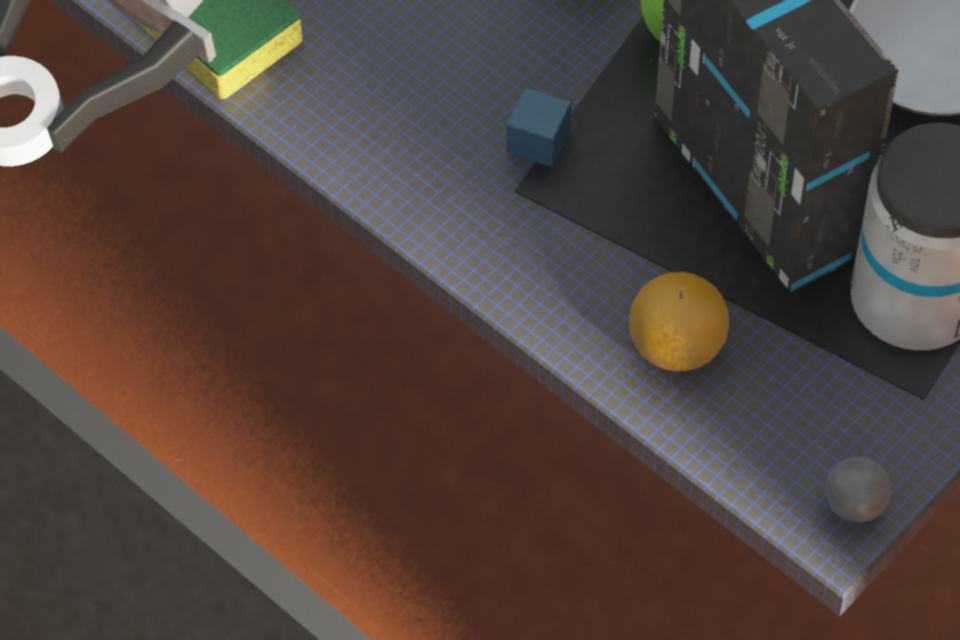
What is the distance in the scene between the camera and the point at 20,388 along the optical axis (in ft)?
5.884

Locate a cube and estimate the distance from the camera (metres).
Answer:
[538, 127], 2.011 metres

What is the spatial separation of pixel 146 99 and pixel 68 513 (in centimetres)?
113.3

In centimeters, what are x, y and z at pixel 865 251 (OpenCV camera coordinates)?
(24.3, -4.3, 190.9)

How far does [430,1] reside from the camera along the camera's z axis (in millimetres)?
2110

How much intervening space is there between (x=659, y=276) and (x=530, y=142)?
14.7cm

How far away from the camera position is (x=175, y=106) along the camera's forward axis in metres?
2.979

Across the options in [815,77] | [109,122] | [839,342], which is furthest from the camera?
[109,122]

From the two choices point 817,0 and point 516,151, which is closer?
point 817,0

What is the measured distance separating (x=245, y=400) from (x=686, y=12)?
98.9 centimetres

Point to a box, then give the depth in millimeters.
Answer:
(779, 120), 1866 millimeters

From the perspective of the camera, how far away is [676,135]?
2034 millimetres

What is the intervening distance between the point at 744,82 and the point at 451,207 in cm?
23.8

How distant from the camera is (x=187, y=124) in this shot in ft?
9.736

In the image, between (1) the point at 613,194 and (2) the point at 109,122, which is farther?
(2) the point at 109,122

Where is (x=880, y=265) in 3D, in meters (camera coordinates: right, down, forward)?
(0.251, -0.034, 1.895)

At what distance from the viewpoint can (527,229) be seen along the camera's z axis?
6.598 ft

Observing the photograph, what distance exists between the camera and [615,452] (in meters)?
2.774

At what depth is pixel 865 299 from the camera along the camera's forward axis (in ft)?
6.367
